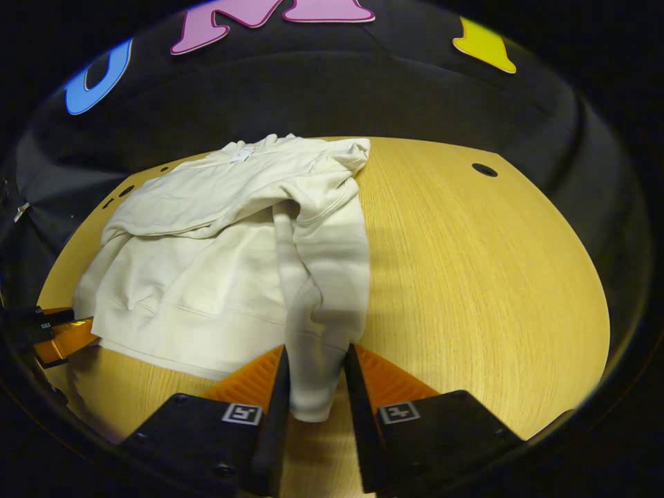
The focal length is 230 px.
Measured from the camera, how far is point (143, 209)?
0.888ft

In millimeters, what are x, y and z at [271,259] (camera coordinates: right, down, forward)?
(-57, 11, 203)

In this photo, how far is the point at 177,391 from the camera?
114mm

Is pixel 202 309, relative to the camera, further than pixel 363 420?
Yes

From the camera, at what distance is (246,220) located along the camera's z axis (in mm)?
229

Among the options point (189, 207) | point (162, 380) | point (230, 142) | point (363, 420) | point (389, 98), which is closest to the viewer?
point (363, 420)

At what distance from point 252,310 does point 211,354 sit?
55 millimetres

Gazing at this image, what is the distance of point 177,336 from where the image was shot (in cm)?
14.2

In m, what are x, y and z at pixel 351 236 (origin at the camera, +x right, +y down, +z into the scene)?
(0.019, -0.014, 0.213)

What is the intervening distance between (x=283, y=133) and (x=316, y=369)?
1.705ft

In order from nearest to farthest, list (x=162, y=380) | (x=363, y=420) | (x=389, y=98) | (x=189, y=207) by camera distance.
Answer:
(x=363, y=420) < (x=162, y=380) < (x=189, y=207) < (x=389, y=98)

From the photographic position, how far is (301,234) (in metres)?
0.21

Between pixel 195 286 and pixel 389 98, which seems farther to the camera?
pixel 389 98

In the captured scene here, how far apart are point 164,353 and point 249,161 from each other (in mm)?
357

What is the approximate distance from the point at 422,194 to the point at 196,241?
306 mm

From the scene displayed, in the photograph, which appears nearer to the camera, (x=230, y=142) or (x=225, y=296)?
(x=225, y=296)

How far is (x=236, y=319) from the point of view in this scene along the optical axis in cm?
15.9

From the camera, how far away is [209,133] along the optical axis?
412 millimetres

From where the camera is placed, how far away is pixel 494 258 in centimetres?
20.6

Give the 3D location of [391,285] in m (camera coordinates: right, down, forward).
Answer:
(0.054, 0.037, 0.193)

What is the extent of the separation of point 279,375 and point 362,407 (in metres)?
0.05

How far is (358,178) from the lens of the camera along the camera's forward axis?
320 millimetres

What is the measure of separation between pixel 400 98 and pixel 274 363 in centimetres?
51.3
